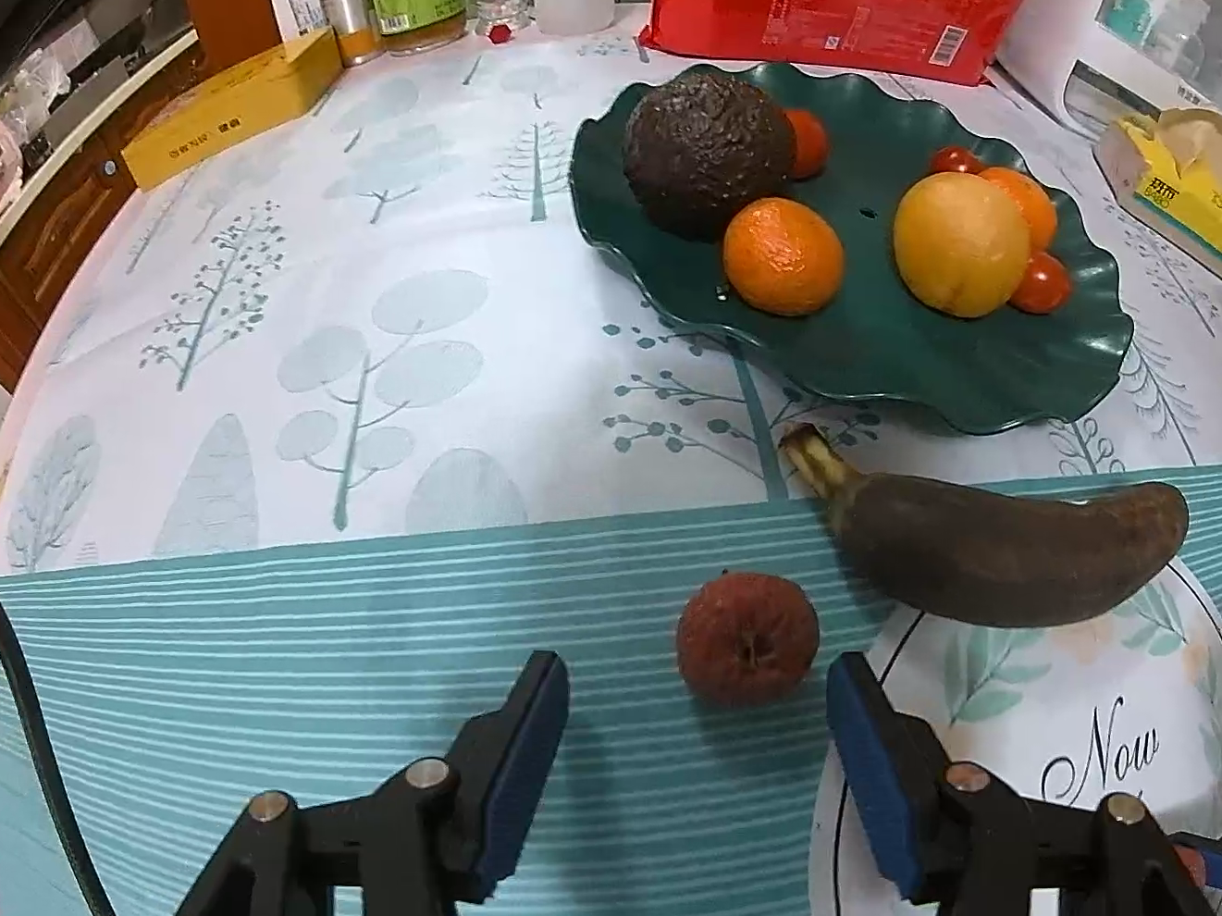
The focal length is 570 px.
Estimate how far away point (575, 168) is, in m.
0.175
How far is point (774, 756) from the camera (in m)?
0.129
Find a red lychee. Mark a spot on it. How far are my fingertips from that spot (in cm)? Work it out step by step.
Where the fingertips would meet: at (688, 670), depth ≈ 13.1 cm
Red lychee: at (747, 635), depth ≈ 11.5 cm
Ahead = object depth − fingertip depth = 11.5 − 13.1 = -1.6 cm
Right of the fingertips ≈ 1.2 cm
Down from the fingertips ≈ -1.1 cm
Straight-line distance = √(ahead² + right² + down²) = √((-1.6)² + 1.2² + (-1.1)²) = 2.3 cm
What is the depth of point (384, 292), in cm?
18.0
